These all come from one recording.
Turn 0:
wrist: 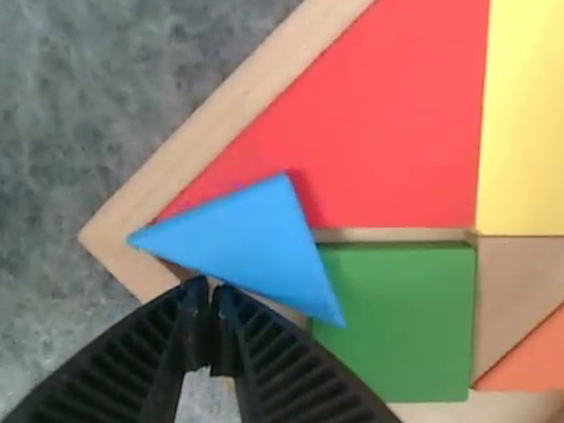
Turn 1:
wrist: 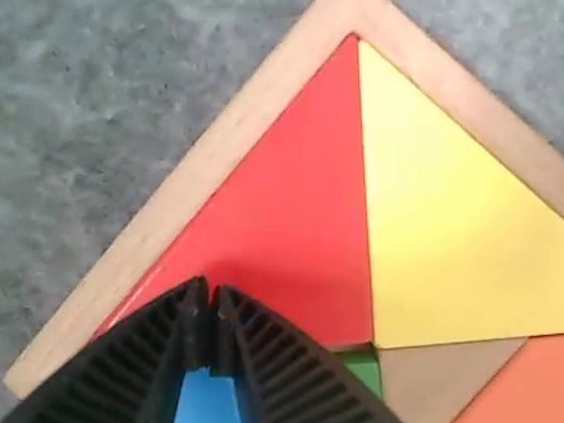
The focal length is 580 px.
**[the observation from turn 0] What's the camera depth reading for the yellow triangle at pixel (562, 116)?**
124 millimeters

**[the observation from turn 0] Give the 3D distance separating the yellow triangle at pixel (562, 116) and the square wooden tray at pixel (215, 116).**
73 millimeters

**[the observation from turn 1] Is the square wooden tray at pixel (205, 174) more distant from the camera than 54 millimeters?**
Yes

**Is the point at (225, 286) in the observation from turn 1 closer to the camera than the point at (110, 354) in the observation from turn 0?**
No

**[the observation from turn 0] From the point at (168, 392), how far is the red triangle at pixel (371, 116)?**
69 millimeters

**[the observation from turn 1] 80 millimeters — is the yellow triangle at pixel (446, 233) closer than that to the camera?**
No

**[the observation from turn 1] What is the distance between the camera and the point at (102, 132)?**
133 millimeters

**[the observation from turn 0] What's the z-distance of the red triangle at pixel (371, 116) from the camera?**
123 millimeters

